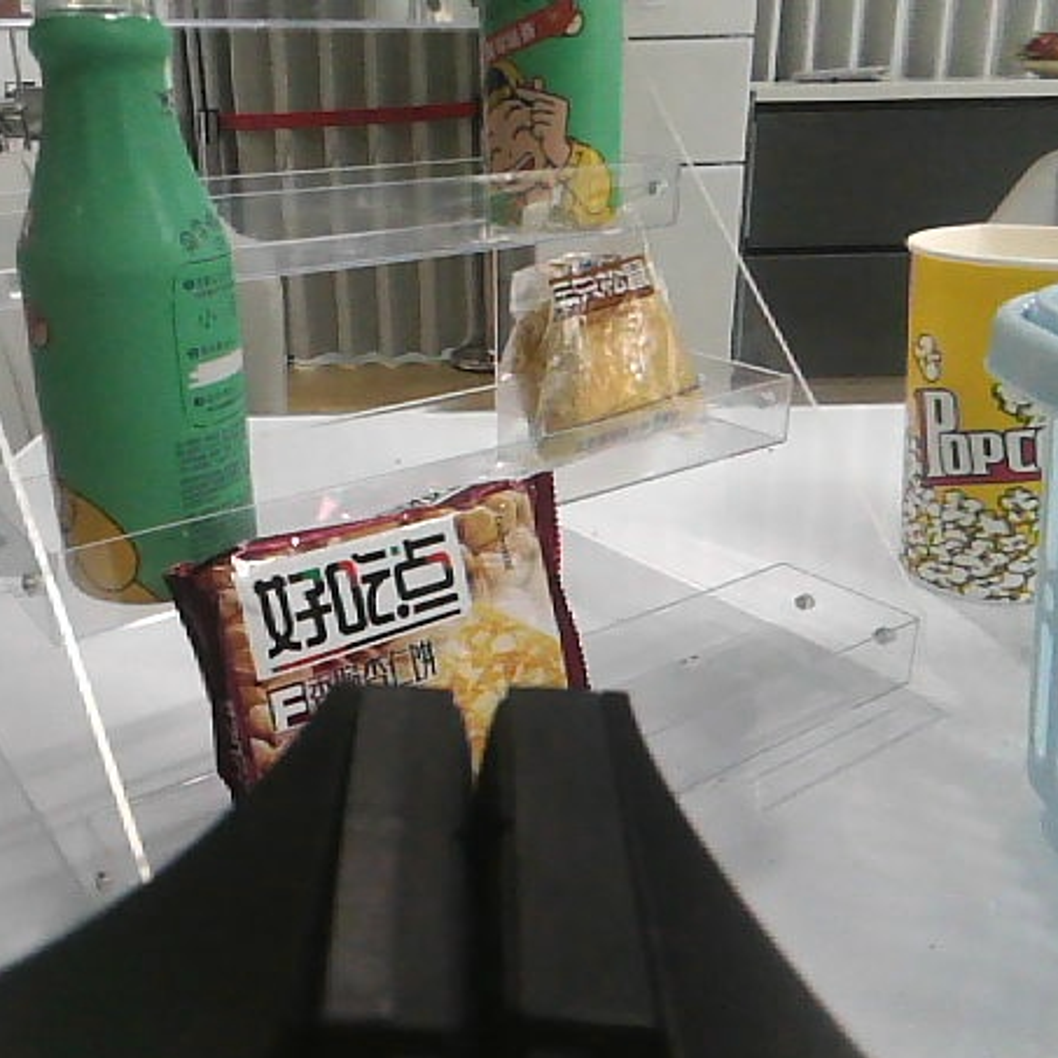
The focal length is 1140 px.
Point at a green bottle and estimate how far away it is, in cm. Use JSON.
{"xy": [141, 325], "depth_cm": 34.9}
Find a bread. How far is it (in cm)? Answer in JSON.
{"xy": [594, 344], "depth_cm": 47.7}
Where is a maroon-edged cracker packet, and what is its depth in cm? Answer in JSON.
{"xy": [395, 620], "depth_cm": 37.3}
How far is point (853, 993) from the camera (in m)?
0.351
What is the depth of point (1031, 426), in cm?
54.8
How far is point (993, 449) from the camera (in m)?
0.560
